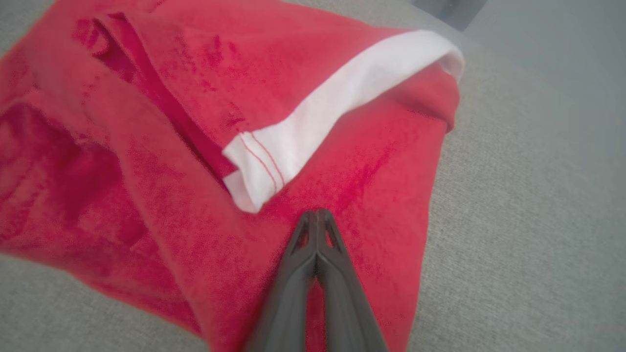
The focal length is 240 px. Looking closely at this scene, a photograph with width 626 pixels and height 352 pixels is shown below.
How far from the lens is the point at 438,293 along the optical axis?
4.56 inches

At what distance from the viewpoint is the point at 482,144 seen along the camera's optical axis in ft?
0.468

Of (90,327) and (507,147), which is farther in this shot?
(507,147)

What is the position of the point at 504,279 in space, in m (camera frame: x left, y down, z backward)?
(-0.098, 0.043, -0.121)

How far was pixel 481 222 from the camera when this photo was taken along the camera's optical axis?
0.128 metres

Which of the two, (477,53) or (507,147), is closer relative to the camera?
(507,147)

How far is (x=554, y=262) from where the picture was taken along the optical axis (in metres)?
0.127

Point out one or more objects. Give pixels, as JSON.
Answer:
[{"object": "white band", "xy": [343, 92]}]

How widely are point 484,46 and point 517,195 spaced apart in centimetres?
11.9

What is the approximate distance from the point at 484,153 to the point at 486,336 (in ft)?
0.323

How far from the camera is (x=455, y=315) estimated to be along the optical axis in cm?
11.4

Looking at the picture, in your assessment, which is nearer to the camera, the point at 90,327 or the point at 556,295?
the point at 90,327

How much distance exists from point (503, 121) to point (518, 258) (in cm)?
8.5

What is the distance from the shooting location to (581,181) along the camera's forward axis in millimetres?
145

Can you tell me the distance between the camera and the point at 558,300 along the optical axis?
4.80 inches

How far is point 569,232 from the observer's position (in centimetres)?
13.3

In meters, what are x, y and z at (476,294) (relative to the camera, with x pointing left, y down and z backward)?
(-0.080, 0.049, -0.118)

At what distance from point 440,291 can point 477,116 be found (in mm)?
109
